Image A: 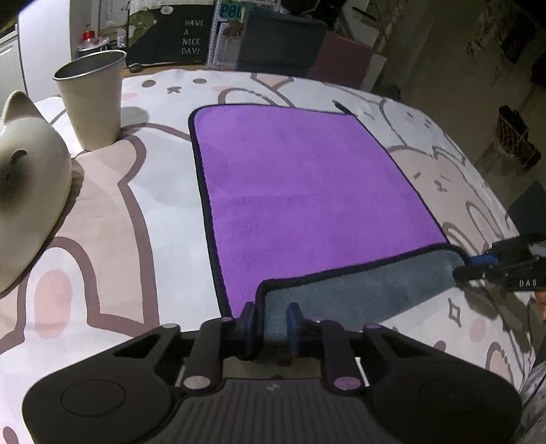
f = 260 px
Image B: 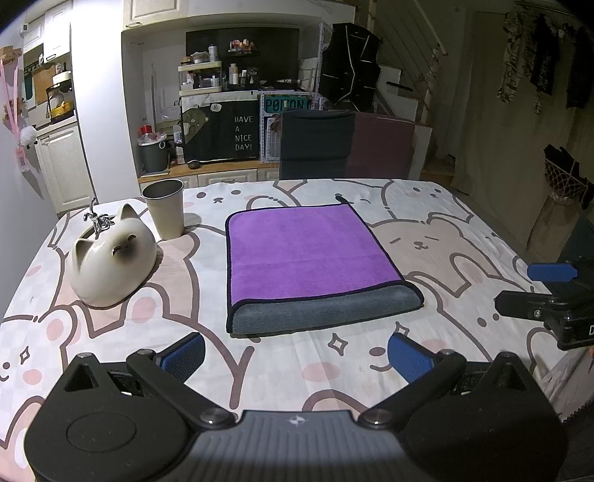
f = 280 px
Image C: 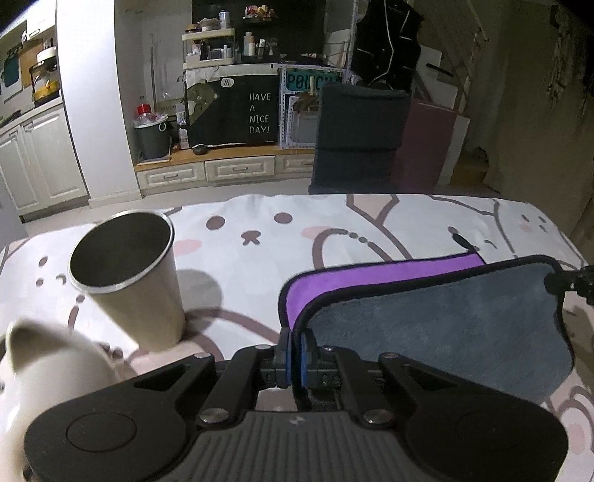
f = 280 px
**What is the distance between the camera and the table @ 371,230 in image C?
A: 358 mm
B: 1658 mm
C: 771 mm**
A: 358 mm

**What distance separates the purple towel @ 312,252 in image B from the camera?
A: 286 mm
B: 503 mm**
B: 503 mm

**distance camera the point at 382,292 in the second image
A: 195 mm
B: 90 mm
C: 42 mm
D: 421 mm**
D: 421 mm

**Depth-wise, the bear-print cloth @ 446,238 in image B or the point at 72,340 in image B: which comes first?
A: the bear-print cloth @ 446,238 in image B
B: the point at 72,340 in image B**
B: the point at 72,340 in image B

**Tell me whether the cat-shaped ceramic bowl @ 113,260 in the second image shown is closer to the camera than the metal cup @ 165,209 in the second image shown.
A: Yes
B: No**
A: Yes

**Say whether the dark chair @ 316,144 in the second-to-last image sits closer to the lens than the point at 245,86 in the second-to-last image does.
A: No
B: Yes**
B: Yes

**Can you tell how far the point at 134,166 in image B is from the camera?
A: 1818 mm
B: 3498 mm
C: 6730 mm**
A: 1818 mm

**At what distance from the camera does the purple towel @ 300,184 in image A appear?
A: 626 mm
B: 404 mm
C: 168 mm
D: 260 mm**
D: 260 mm

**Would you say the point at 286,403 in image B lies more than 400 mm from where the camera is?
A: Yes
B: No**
B: No

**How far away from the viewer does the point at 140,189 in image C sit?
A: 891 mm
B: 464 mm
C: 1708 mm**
C: 1708 mm

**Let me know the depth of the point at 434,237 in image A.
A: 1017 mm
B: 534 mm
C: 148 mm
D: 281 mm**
D: 281 mm

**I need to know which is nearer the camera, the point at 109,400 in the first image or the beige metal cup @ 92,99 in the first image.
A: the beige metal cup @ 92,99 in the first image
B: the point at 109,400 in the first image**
B: the point at 109,400 in the first image

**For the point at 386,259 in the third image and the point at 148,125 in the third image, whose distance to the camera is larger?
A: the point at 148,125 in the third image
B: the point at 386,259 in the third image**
A: the point at 148,125 in the third image

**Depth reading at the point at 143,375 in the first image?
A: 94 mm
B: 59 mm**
B: 59 mm

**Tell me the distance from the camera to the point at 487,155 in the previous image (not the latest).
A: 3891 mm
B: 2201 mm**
B: 2201 mm

